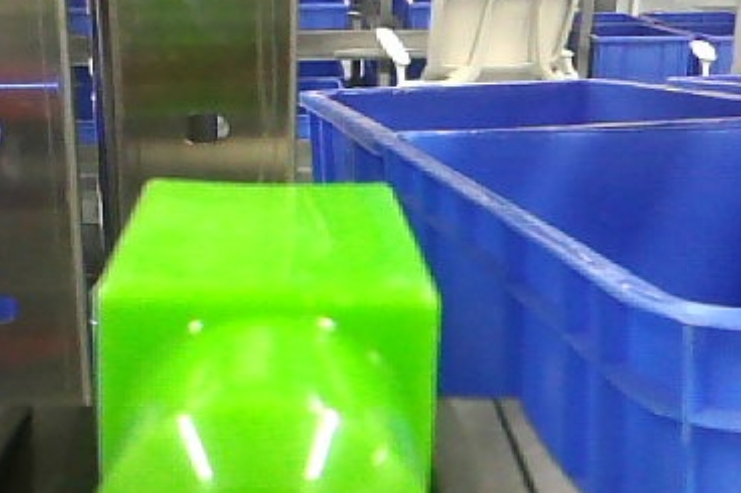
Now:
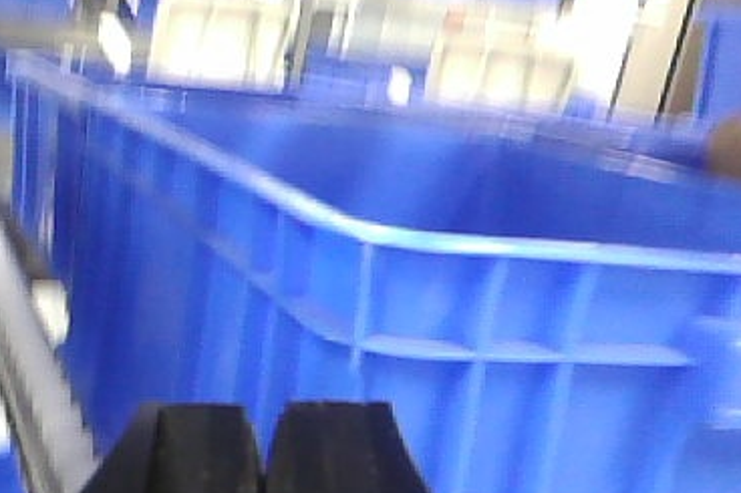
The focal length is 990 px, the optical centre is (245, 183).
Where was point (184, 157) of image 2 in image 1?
[486, 212]
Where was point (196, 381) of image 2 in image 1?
hidden
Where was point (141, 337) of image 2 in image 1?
[463, 378]
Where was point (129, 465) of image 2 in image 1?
on the gripper
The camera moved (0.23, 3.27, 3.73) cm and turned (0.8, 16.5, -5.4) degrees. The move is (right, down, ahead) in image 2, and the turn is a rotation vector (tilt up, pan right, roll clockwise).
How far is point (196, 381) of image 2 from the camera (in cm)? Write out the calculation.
Same point in image 1: hidden, so can't triangulate
Depth by eye: about 34.4 cm
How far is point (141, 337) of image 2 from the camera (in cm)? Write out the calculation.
Same point in image 1: (463, 378)
Lens distortion: small
Corrected for the turn = (463, 378) rotated by (-0.8, -16.5, 5.4) degrees = (155, 395)
Shift in y = 395 - 337 = 58 px
Pixels from centre = 395 - 183 = 212 px
Depth = (focal length * move down - pixels from centre * move ahead) / shift = (990 * 3.27 - 212 * 3.73) / 58 = (3237.3 - 790.76) / 58 = 2446.54 / 58 = 42.2 cm
